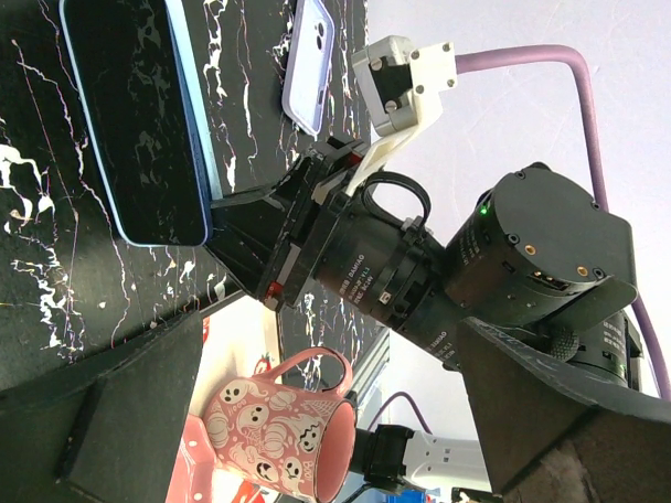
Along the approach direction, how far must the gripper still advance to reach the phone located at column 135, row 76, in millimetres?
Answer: 147 mm.
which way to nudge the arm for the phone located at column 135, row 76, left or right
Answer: Left.
